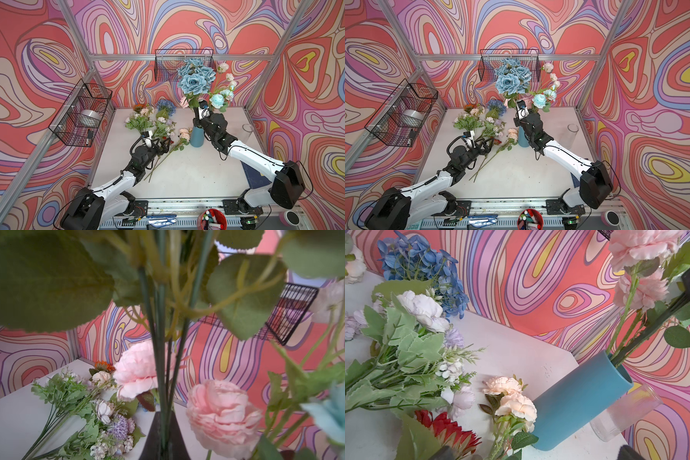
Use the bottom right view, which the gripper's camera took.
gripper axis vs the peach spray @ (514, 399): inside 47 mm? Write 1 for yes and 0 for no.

0

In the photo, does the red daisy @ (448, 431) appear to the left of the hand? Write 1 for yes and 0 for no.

1

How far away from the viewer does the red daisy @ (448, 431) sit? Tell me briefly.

193 mm from the camera.

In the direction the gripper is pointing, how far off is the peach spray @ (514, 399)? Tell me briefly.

Estimated 173 mm.

